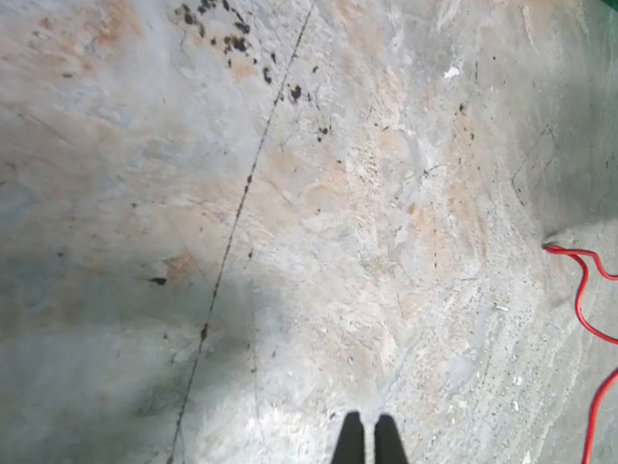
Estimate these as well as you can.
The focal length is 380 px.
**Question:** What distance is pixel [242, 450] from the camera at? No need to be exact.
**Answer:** 13 centimetres

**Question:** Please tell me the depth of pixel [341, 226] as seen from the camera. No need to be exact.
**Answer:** 14 centimetres

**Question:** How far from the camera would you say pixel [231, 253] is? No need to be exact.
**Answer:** 12 centimetres

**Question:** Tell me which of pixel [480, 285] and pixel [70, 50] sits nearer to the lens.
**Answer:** Pixel [70, 50]

